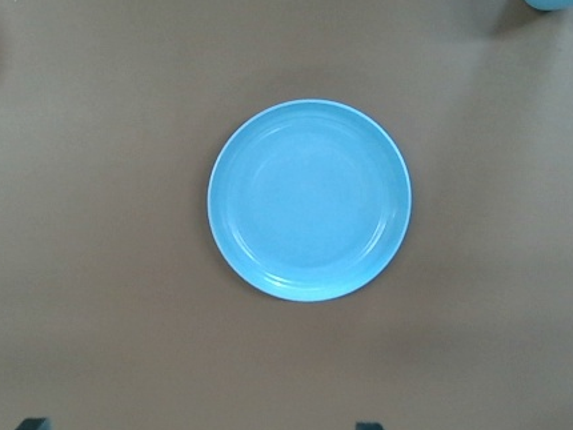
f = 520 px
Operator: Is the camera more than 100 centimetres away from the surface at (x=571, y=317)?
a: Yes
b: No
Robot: b
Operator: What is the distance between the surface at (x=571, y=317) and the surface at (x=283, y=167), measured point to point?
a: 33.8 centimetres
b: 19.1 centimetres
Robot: a
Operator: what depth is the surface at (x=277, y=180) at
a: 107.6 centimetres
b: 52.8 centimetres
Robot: b
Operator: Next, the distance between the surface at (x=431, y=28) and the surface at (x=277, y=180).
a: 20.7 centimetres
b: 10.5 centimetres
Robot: a
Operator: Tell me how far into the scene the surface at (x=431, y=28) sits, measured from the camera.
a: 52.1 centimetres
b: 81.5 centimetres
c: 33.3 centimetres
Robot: a
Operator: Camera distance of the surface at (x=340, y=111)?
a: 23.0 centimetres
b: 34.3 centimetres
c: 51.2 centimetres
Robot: c
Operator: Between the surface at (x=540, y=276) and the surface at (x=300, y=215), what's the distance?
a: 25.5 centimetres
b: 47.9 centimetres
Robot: a
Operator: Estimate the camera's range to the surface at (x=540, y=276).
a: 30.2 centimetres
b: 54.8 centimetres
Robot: b
